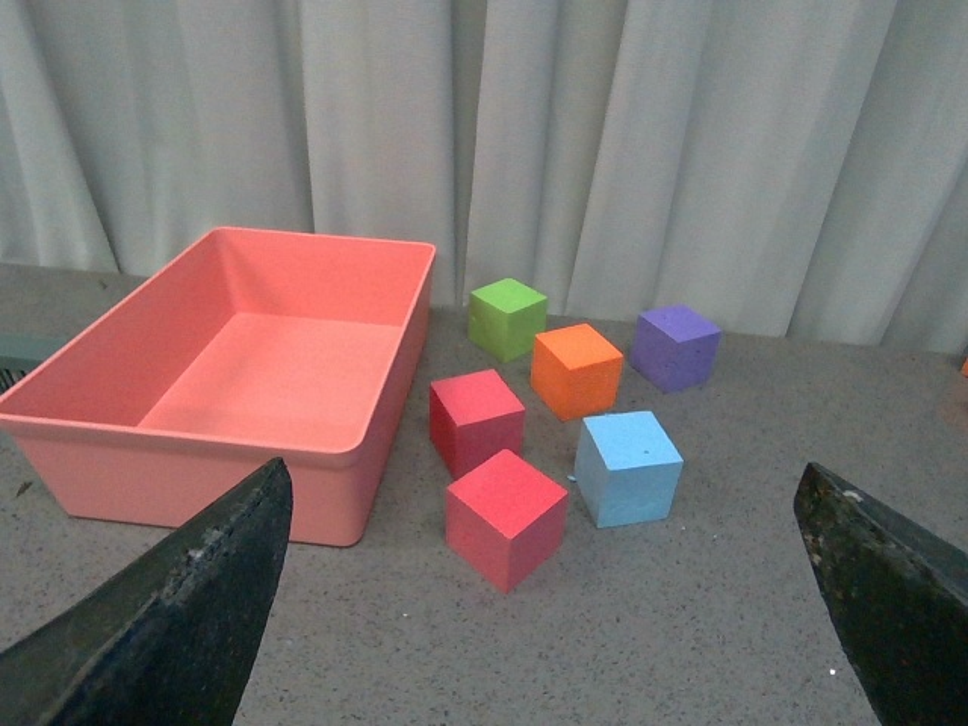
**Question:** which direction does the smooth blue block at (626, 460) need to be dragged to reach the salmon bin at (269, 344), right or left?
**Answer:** left

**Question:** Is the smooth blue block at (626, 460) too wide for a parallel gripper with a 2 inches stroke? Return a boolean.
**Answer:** true

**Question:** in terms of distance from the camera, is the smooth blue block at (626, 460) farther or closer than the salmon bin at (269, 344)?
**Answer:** closer

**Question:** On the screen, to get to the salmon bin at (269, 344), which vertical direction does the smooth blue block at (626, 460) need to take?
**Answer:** up

